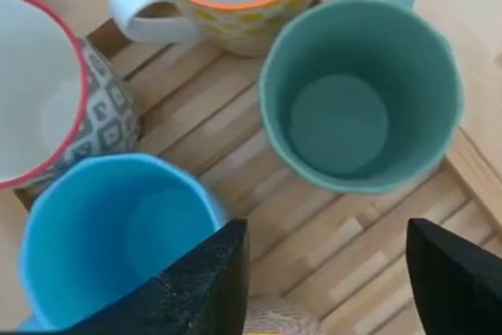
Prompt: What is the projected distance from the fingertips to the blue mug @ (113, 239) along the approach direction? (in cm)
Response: 14 cm

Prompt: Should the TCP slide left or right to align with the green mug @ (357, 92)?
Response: right

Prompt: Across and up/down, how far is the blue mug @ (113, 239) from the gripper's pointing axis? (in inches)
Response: left 5 in; down 3 in

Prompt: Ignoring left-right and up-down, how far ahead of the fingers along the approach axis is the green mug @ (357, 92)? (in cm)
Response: 19 cm

